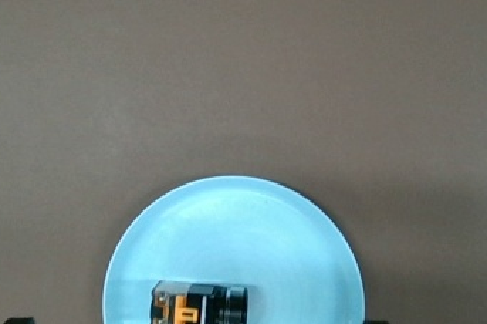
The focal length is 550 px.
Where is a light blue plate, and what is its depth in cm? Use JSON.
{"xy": [220, 229], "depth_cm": 40.6}
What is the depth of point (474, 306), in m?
0.399
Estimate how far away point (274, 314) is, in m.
0.402
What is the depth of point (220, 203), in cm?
40.5
